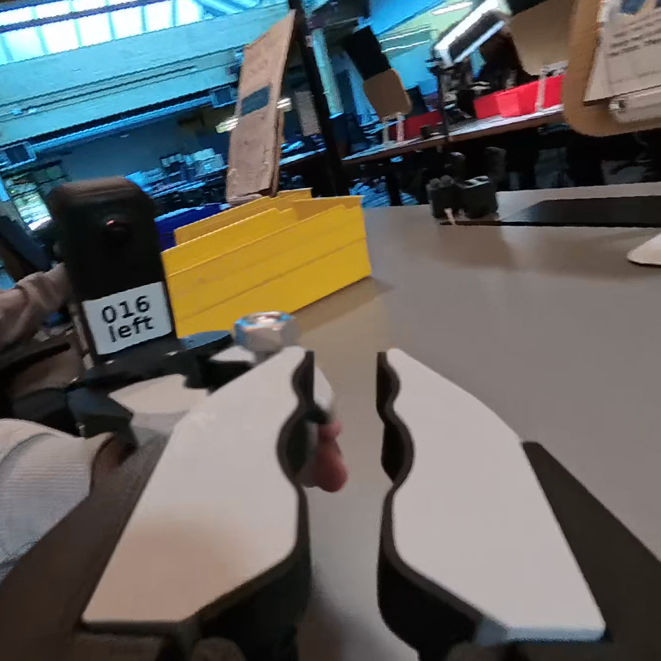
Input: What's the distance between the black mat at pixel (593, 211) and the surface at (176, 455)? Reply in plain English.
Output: The distance from the black mat at pixel (593, 211) to the surface at (176, 455) is 0.707 metres.
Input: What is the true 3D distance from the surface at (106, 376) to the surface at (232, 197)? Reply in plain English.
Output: In the real scene, the surface at (106, 376) and the surface at (232, 197) are separated by 1.405 metres, point to point.
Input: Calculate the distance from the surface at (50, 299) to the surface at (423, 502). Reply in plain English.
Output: Taking depth into account, the surface at (50, 299) and the surface at (423, 502) are 1.211 metres apart.
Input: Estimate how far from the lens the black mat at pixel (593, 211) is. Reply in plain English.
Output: The image puts the black mat at pixel (593, 211) at a depth of 0.667 metres.
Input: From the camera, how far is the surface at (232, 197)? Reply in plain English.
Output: The distance from the camera to the surface at (232, 197) is 1.557 metres.
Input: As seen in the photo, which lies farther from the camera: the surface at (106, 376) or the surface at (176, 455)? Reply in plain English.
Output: Measured from the camera, the farther of the surface at (106, 376) and the surface at (176, 455) is the surface at (106, 376).
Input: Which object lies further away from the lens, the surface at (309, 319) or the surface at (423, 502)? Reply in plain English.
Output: Looking at the surface at (309, 319) and the surface at (423, 502), the one further back is the surface at (309, 319).
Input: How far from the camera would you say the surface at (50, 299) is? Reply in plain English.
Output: In this image, the depth of the surface at (50, 299) is roughly 1.117 metres.
